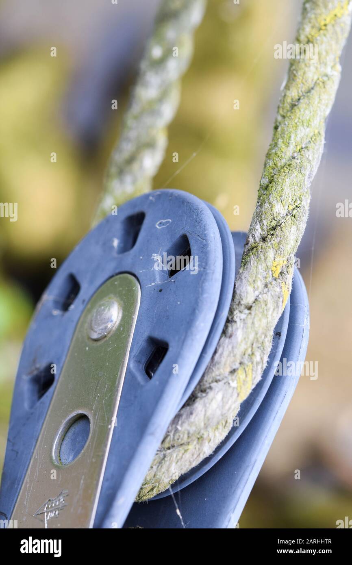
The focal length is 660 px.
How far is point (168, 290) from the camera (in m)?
0.14
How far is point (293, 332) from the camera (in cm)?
14.3
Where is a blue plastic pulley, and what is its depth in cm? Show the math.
Pixel: (244, 440)
Edge pixels: (188, 526), (303, 284)
Size in pixels = sqrt((303 - 188)^2 + (526 - 284)^2) = 268 px
Actual size: about 5.6 cm
Depth = focal length * actual size / size in pixels = 660 * 5.6 / 268 = 13.8 cm
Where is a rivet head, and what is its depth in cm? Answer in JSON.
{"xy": [104, 319], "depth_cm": 14.6}
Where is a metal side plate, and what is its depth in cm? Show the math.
Pixel: (82, 413)
Edge pixels: (46, 526), (125, 273)
Size in pixels = sqrt((125 - 46)^2 + (526 - 273)^2) = 265 px
Actual size: about 5.6 cm
Depth = focal length * actual size / size in pixels = 660 * 5.6 / 265 = 13.9 cm
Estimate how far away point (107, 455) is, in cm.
12.7
